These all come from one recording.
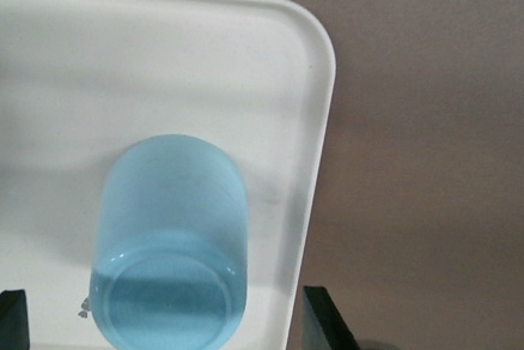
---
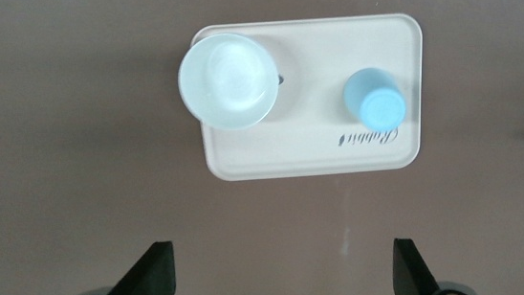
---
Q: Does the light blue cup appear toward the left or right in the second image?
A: right
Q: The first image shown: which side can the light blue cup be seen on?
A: left
